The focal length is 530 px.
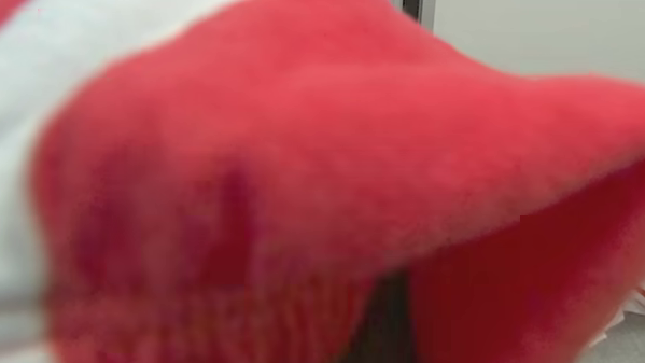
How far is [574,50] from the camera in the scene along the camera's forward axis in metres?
0.726

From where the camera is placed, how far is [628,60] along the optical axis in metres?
0.738

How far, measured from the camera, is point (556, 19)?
0.701m

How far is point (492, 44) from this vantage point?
2.361ft

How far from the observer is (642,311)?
305 mm

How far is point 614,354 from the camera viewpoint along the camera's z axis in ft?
0.937

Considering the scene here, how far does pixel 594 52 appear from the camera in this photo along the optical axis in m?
0.729

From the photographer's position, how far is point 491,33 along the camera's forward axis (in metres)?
0.710
